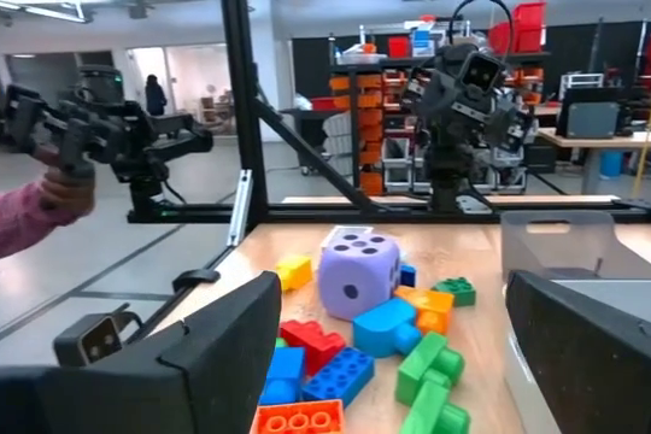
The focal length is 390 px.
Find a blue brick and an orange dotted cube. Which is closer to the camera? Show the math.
Blue brick: at (346, 374), depth ≈ 32.8 cm
Orange dotted cube: at (432, 301), depth ≈ 41.0 cm
Comparison: 32.8 < 41.0
Closer: blue brick
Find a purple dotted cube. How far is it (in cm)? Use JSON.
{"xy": [359, 267], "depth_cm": 41.1}
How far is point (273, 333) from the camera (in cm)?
9.7
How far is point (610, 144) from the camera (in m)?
1.981
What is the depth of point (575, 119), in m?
2.109
